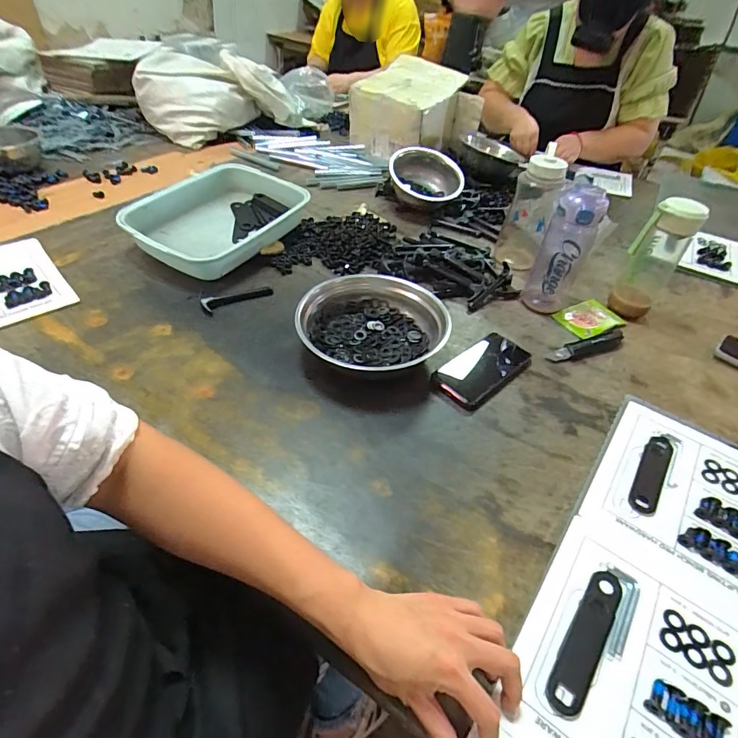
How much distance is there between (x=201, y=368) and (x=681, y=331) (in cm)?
82.1

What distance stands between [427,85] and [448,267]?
75.2 centimetres

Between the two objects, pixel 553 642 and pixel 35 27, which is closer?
pixel 553 642

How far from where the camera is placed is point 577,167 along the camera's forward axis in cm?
136.9

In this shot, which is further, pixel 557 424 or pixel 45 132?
pixel 45 132

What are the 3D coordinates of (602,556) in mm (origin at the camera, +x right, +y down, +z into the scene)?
(245, 197, 446)

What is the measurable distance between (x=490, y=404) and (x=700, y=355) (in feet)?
1.383

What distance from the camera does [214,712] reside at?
37.8cm

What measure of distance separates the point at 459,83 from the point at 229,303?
0.970m

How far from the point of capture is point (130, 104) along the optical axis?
1.349 meters

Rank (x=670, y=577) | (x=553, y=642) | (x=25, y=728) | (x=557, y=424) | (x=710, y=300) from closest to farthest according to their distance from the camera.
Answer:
(x=25, y=728) → (x=553, y=642) → (x=670, y=577) → (x=557, y=424) → (x=710, y=300)

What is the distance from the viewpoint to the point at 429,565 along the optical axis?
1.430 feet

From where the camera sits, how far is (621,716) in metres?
0.350

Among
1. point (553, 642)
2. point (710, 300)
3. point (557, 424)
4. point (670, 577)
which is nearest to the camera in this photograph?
point (553, 642)

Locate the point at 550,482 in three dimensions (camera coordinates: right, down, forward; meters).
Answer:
(0.222, 0.139, 0.518)

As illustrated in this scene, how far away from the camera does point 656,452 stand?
54.3cm

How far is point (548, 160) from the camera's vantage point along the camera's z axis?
77.8 centimetres

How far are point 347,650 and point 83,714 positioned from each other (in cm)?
17.8

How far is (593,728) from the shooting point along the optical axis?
0.343 meters

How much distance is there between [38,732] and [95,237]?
845 millimetres

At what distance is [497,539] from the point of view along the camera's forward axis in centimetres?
46.1

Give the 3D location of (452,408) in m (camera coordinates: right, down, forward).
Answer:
(0.114, 0.054, 0.585)

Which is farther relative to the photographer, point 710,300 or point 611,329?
point 710,300
